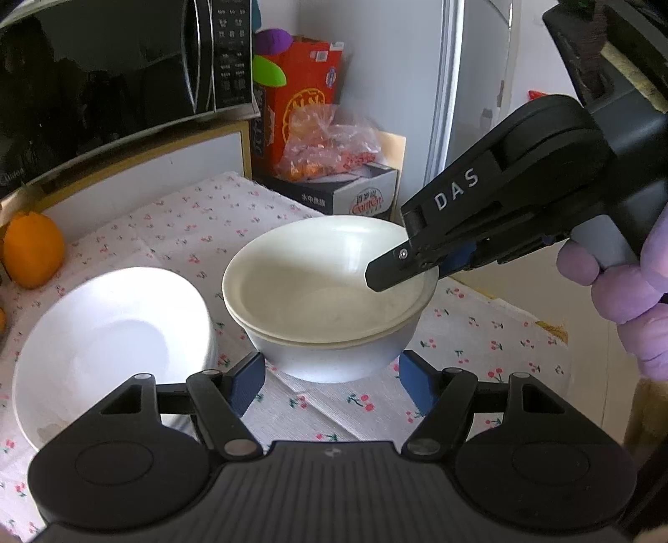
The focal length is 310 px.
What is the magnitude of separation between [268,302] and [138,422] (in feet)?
0.38

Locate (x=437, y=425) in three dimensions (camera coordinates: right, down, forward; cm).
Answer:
(2.6, 3.5, 6.7)

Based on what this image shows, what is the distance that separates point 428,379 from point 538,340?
203 millimetres

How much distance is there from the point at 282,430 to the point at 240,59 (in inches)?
20.31

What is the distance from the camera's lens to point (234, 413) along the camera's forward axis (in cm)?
7.5

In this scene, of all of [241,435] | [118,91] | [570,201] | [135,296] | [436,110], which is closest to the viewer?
[241,435]

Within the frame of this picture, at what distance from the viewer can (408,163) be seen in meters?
0.77

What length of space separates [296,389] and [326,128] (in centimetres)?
61.9

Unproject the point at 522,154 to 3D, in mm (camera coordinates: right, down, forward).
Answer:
(56, -37, 72)

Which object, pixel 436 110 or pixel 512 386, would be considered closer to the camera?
pixel 512 386

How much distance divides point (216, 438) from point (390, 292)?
0.13 metres

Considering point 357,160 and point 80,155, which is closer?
point 80,155

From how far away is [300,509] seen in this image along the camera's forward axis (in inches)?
1.66

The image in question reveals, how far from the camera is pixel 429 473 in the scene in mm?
51

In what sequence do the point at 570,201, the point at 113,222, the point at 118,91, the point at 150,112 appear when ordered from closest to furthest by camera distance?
1. the point at 570,201
2. the point at 118,91
3. the point at 150,112
4. the point at 113,222

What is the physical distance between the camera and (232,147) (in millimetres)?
525

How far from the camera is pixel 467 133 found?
28.68 inches

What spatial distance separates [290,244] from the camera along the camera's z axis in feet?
0.64

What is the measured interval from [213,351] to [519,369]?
0.23m

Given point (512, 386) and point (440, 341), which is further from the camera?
point (440, 341)

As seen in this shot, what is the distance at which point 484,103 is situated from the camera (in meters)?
0.76

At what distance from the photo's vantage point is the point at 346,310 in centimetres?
18.2

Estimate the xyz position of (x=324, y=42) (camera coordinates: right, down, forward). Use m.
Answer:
(-0.016, -0.561, 0.564)
